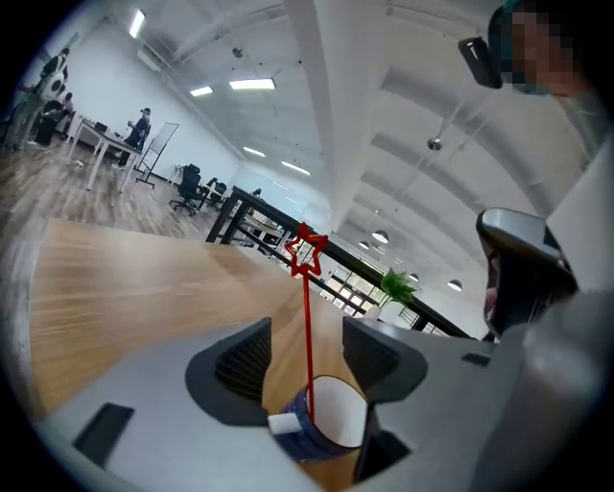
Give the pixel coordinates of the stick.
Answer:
(308, 327)

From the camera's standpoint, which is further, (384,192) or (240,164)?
(240,164)

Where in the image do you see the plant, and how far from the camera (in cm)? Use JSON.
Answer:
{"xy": [395, 285], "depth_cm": 46.2}

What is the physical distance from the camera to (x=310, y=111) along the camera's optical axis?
8.635 ft

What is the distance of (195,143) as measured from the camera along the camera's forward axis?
380.4 cm

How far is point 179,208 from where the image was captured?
108.94 inches

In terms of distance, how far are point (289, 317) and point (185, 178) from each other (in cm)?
382.3

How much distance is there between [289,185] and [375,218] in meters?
3.753

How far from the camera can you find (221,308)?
0.249 metres

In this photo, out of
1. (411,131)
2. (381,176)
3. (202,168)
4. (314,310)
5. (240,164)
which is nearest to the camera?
(314,310)

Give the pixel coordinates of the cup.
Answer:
[330, 423]

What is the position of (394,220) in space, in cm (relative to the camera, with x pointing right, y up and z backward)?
(331.3, 98.3, -495.2)

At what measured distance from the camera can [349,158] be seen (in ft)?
7.725

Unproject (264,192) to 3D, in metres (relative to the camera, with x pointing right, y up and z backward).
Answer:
(-1.710, 2.156, -5.478)

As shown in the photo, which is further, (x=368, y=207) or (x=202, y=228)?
(x=368, y=207)

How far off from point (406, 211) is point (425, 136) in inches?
104.37

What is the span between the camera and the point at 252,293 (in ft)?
1.222

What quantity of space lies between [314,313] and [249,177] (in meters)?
6.360

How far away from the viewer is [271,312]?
33.9 cm

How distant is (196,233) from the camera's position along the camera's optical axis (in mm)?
2372
